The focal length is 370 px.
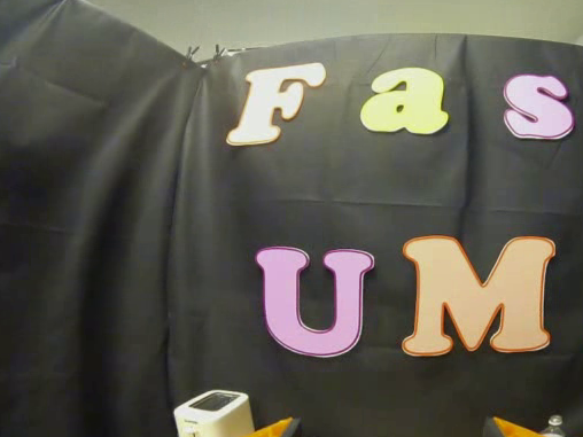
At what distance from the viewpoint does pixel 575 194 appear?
0.645 metres

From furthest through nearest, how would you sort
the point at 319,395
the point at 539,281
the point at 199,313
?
the point at 199,313
the point at 319,395
the point at 539,281

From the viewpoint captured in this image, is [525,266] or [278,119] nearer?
[525,266]

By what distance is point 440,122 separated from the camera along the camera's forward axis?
2.668ft

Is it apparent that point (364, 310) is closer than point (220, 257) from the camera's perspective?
Yes

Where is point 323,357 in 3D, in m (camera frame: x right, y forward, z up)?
(0.062, 0.811, -0.371)

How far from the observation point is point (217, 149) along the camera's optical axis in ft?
3.503

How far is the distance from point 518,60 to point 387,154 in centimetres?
47.2

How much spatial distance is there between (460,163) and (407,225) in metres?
0.208

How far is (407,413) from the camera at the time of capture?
0.711 m

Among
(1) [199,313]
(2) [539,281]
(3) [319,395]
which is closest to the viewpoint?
(2) [539,281]

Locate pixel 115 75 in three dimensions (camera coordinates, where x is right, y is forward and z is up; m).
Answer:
(-0.568, 0.952, 0.495)

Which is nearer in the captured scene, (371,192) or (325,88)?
(371,192)

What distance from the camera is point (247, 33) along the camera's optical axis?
1541mm

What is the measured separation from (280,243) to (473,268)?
18.33 inches

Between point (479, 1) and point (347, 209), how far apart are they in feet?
4.444

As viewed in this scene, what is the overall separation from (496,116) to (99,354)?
47.21 inches

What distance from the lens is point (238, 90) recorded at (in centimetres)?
110.8

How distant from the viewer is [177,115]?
1151mm

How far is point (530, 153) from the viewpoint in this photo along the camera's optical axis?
702 millimetres

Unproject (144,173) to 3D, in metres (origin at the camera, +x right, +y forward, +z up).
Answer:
(-0.447, 1.033, 0.157)

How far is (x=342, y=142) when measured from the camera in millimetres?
910

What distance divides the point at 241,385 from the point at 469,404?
1.928ft
